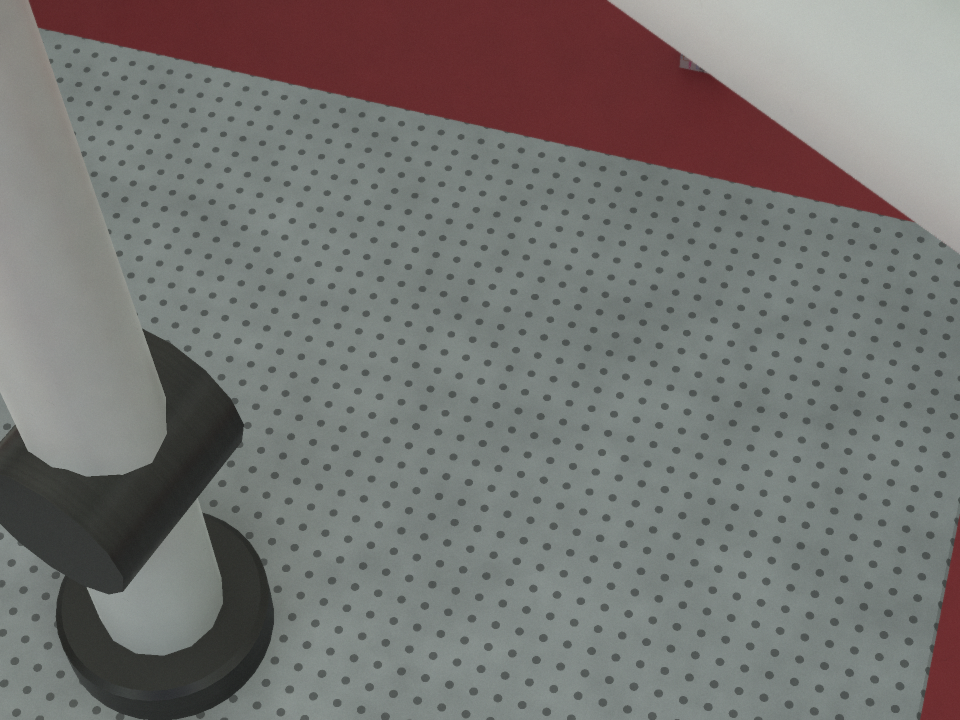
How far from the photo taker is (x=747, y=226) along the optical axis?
123.1 centimetres

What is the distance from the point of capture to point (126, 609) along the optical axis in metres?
0.99

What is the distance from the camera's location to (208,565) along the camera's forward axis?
39.67 inches

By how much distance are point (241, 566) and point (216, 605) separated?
0.03 metres

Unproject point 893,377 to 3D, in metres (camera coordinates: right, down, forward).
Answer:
(0.253, 0.011, 1.165)

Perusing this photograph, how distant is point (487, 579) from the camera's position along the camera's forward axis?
3.591ft

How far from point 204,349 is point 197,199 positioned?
0.12 metres

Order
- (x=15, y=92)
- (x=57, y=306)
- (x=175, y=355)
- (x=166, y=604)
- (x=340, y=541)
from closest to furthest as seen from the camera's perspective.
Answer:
(x=15, y=92), (x=57, y=306), (x=175, y=355), (x=166, y=604), (x=340, y=541)

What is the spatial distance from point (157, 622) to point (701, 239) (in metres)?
0.44

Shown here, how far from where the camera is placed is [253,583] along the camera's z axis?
1.06 m

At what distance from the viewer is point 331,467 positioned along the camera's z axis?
3.733 feet

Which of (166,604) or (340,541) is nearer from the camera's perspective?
(166,604)

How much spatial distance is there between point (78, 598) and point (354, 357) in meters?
0.23

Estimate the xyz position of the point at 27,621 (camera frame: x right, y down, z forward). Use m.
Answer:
(-0.259, 0.149, 1.086)

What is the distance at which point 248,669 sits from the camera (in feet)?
3.45

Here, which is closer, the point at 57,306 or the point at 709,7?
the point at 709,7

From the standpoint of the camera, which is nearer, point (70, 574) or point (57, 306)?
point (57, 306)

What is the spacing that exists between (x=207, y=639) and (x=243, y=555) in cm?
5.4

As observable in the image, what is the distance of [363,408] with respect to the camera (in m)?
1.16

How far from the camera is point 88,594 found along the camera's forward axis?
105.6 cm

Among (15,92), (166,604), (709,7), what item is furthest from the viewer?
(166,604)

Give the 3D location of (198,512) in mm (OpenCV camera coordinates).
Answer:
(-145, 78, 978)

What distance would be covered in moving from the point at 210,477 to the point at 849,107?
22.81 inches
